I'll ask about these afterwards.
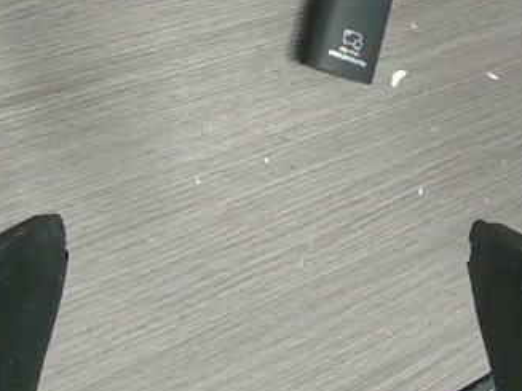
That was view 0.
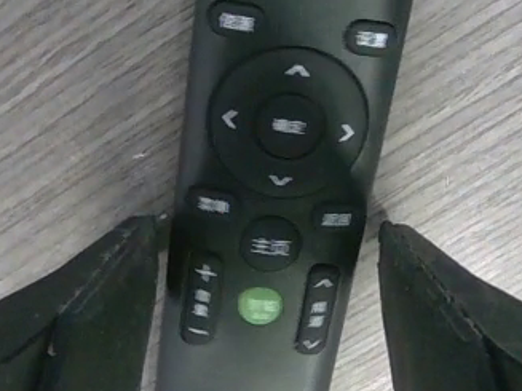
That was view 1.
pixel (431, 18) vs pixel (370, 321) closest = pixel (431, 18)
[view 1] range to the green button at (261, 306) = 143mm
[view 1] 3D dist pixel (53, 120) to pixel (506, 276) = 108mm
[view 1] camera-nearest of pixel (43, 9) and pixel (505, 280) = pixel (43, 9)
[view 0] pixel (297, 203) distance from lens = 333mm
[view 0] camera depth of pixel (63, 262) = 154mm
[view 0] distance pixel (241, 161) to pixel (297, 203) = 37mm
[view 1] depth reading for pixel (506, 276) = 162mm
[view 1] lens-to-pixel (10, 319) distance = 92mm
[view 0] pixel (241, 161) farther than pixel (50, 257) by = 171mm
